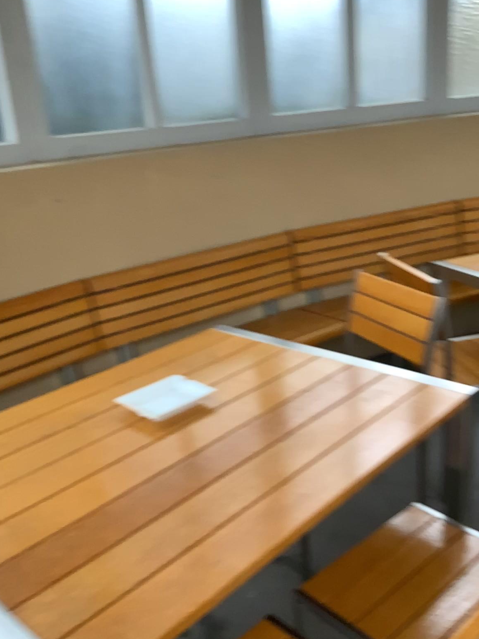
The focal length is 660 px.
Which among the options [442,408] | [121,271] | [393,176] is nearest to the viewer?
[442,408]

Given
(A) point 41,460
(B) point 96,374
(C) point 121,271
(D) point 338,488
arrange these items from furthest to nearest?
1. (C) point 121,271
2. (B) point 96,374
3. (A) point 41,460
4. (D) point 338,488

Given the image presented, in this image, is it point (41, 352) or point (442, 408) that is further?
point (41, 352)

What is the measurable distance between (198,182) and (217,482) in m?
1.97

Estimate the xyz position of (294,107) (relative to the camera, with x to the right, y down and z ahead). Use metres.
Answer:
(0.28, -1.08, 3.37)

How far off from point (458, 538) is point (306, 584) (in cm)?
37

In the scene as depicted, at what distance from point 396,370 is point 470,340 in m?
1.01

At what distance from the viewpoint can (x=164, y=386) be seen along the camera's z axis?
1734 millimetres

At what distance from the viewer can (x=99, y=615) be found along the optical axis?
3.30 feet

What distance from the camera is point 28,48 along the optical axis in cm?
259

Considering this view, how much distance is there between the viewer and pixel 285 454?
1.40 m

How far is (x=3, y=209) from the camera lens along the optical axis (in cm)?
246

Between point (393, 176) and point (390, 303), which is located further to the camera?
point (393, 176)

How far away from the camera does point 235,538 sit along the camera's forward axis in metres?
1.16

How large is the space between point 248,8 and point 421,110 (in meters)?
1.14

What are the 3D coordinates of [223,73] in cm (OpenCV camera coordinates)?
(-8, -117, 316)

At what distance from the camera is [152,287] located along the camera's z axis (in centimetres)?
290

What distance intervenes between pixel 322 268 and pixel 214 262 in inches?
26.4

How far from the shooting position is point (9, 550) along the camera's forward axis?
1.16m

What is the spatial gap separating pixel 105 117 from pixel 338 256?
1370mm

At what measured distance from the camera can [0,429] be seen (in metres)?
1.59

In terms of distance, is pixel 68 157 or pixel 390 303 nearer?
pixel 390 303

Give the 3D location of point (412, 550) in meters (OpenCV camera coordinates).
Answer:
(0.39, 0.53, 1.51)
